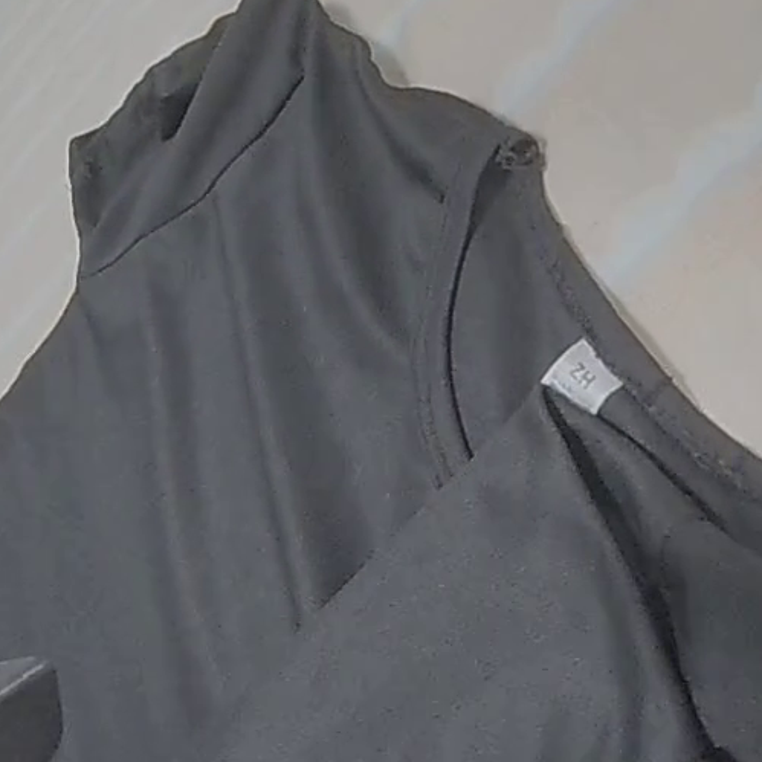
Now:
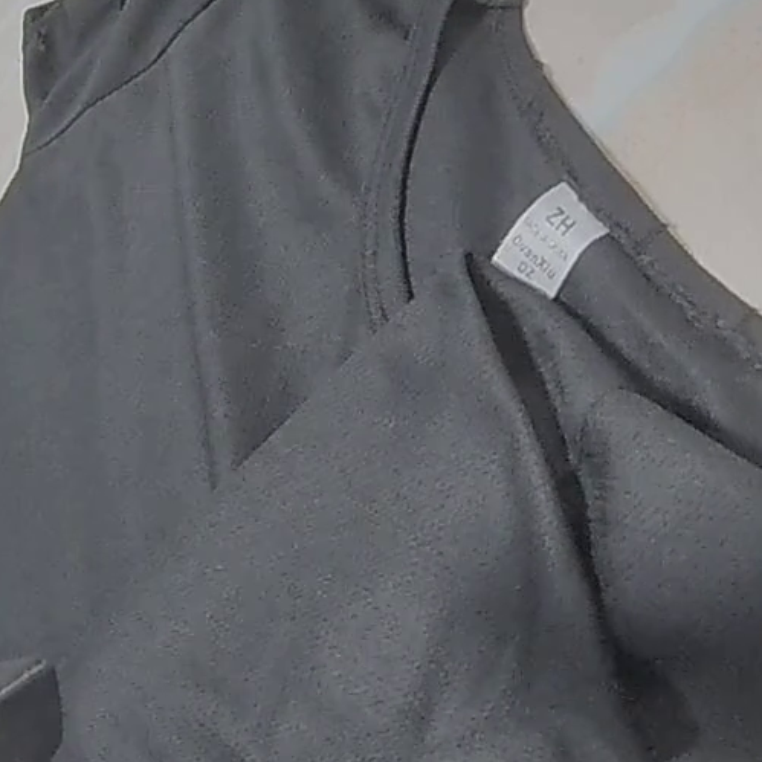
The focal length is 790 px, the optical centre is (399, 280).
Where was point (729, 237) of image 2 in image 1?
[728, 390]
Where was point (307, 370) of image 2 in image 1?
[373, 501]
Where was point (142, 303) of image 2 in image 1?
[212, 433]
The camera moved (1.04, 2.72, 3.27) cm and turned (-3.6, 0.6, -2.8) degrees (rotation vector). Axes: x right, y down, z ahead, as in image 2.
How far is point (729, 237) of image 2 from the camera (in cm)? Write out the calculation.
In image 1: (728, 390)
Lens distortion: too large to triangulate
Depth by eye ≈ 15.1 cm
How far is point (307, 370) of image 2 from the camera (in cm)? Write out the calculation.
In image 1: (373, 501)
Lens distortion: small
Without the rotation = (373, 501) rotated by (3.6, -0.6, 2.8) degrees = (356, 447)
Disparity in y = 447 − 370 = 77 px
Pixels from centre = 447 − 280 = 167 px
Depth = (focal length × move down − pixels from centre × move ahead) / disparity = (790 × 2.72 − 167 × 3.27) / 77 = (2148.8 − 546.09) / 77 = 1602.71 / 77 = 20.8 cm
